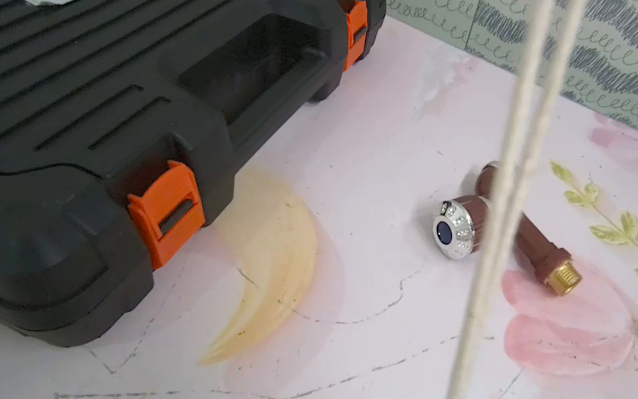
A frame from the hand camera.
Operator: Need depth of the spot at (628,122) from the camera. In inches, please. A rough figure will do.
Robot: The camera is 19 in from the spot at (628,122).
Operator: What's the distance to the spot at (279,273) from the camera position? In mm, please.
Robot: Looks like 289 mm.
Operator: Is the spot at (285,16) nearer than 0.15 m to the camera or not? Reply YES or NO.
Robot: NO.
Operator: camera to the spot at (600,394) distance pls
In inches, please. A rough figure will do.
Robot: Looks like 10 in.
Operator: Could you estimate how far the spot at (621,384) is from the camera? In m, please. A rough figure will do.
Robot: 0.25 m, roughly.
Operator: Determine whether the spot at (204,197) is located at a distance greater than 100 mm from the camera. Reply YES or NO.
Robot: YES.
